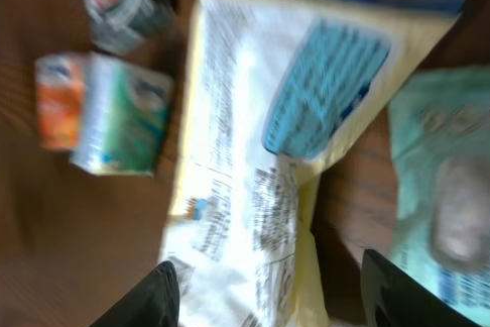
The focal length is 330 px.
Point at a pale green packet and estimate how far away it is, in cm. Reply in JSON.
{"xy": [486, 119], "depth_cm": 12.4}
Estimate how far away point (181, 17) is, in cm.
23.7
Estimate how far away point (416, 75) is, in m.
0.147
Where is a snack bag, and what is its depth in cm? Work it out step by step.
Position in the image: (59, 69)
Edge pixels: (60, 53), (60, 148)
Size in pixels = 148 - 53 = 95 px
True size ≈ 7.6 cm
Distance = focal length · true size / size in pixels = 330 · 7.6 / 95 = 26.4 cm
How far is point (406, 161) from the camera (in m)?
0.146
